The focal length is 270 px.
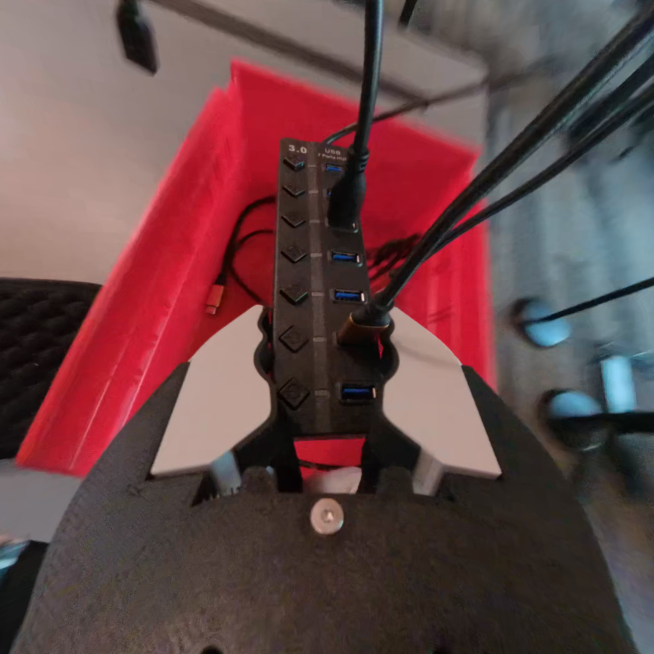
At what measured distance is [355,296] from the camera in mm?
126

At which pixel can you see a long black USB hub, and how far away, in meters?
[311, 283], 0.124 meters

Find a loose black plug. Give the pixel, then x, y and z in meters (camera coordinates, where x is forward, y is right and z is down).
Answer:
[136, 39], at (0.198, -0.137, -0.208)

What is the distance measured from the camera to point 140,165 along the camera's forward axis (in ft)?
0.916

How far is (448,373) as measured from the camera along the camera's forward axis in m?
0.088

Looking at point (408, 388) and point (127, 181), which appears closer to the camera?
point (408, 388)

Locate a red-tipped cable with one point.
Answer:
(216, 293)

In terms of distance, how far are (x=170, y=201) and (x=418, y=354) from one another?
16.7 cm

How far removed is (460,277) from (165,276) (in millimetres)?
206

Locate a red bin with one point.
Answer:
(170, 269)

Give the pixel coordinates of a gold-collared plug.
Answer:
(364,327)

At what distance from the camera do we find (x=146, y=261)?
0.508 feet

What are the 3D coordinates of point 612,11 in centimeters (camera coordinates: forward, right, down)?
(268.9, 279.6, -309.6)

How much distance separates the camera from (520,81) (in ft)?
6.249

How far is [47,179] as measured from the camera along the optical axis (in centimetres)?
25.4

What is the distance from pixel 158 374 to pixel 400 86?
0.512 m

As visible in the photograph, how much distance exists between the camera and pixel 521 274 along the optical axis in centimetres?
133.2

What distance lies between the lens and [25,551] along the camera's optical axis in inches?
8.07

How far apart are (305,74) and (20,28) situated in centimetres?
31.6

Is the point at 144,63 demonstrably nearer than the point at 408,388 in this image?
No

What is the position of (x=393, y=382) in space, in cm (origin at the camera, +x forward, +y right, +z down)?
(8.4, 2.1, 1.7)

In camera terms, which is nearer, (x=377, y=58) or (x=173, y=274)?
(x=377, y=58)
